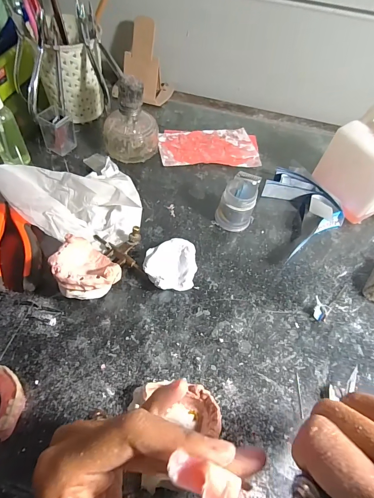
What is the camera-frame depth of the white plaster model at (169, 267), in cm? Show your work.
Edges: (142, 265), (197, 265)
Physical size parallel to the image plane ≈ 6.0 cm
Size in pixels = 197 - 142 = 55 px
Focal length ≈ 300 px
Depth = focal length · physical size / size in pixels = 300 · 6.0 / 55 = 32.7 cm
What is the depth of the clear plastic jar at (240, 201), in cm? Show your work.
Edges: (247, 172), (228, 231)
Physical size parallel to the image plane ≈ 7.4 cm
Size in pixels = √((247 - 228)² + (231 - 172)²) = 62 px
Depth = focal length · physical size / size in pixels = 300 · 7.4 / 62 = 35.8 cm
